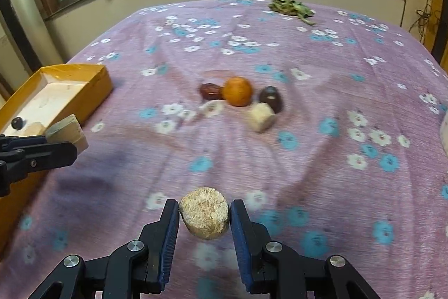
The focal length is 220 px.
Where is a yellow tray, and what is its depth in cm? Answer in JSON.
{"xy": [56, 92], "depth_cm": 33.1}
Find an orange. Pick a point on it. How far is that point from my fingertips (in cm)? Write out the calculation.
Where the fingertips would meet: pixel (203, 209), depth ~ 12.9 cm
Orange: pixel (237, 89), depth ~ 20.5 cm
Ahead = object depth - fingertip depth = 20.5 - 12.9 = 7.6 cm
Right of the fingertips ~ 3.4 cm
Down from the fingertips ~ -9.6 cm
Straight-line distance = sqrt(ahead**2 + right**2 + down**2) = sqrt(7.6**2 + 3.4**2 + (-9.6)**2) = 12.7 cm
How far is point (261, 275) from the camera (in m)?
0.065
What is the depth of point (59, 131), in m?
0.140
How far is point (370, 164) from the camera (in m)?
0.154
